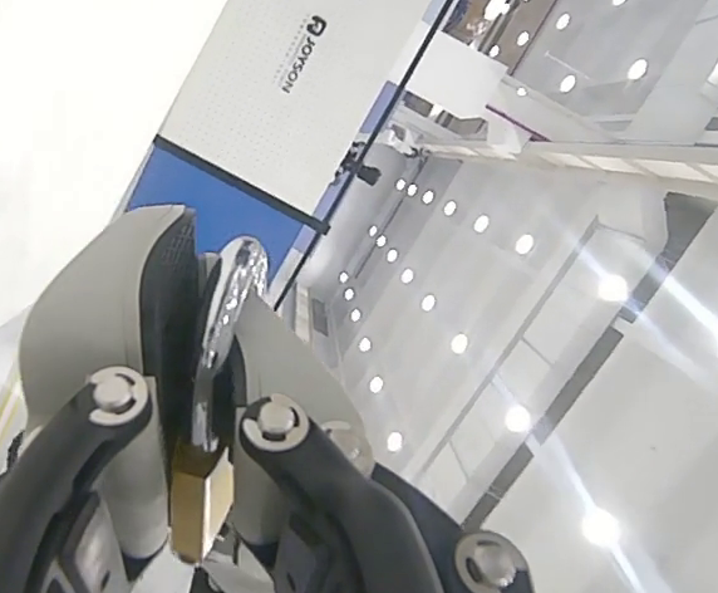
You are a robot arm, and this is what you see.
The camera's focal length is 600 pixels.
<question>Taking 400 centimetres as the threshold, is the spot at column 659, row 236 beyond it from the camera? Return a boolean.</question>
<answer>True</answer>
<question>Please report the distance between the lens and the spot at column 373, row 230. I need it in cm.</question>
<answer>Maybe 1242.8 centimetres.</answer>
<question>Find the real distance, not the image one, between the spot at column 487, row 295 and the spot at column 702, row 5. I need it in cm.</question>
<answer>It's about 522.8 centimetres.</answer>
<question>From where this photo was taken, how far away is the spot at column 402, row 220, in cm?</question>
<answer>I'd estimate 1240.2 centimetres.</answer>
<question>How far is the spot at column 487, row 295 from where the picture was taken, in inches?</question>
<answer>About 442.0 inches.</answer>
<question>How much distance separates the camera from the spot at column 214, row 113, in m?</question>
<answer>It's 2.982 metres away.</answer>
